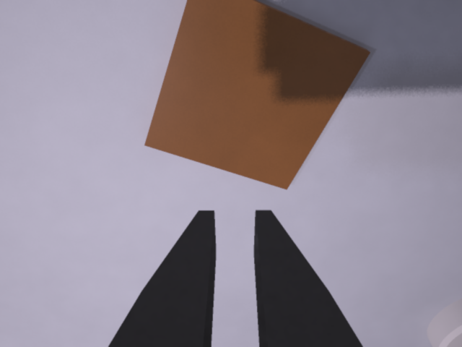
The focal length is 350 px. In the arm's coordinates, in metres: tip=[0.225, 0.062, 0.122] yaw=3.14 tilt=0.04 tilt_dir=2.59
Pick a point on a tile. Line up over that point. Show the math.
Tile: pixel (250, 89)
Where the gripper would land: (228, 111)
Gap right in the image ≈ 0.011 m
Gap up in the image ≈ 0.011 m
Image right, in the arm's axes = (cos(yaw), sin(yaw)) = (cos(3.14), sin(3.14)) = (-1.000, 0.002)
Image up, in the arm's axes = (-sin(yaw), cos(yaw)) = (-0.002, -1.000)
Move = gap right × image right + gap up × image up = 0.011 × (-1.000, 0.002) + 0.011 × (-0.002, -1.000) = (-0.011, -0.011) m
Target = tip + move = (0.225, 0.062) + (-0.011, -0.011) = (0.214, 0.051) m
Distance to move = √((-0.011)² + (-0.011)²) = 0.016 m
Lined up before moving (within 0.02 m)? 0.016 < 0.02, so yes
